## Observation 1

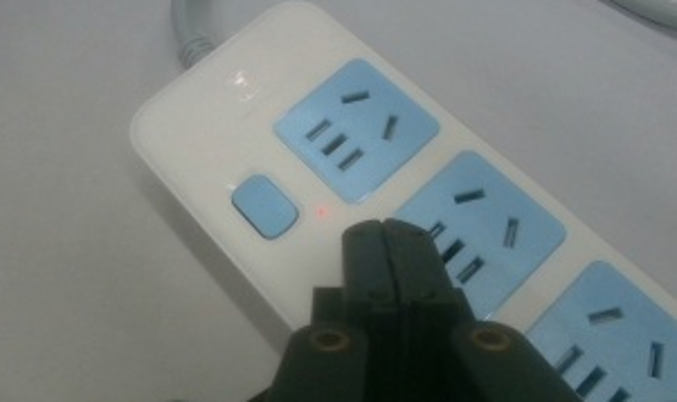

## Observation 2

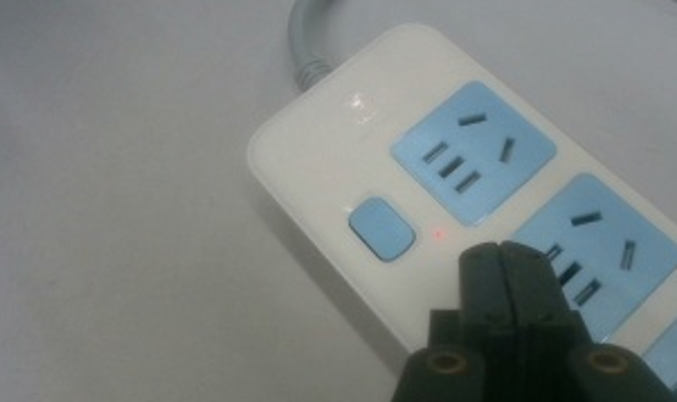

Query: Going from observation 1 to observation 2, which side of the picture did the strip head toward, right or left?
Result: right
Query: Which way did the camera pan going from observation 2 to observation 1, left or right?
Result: right
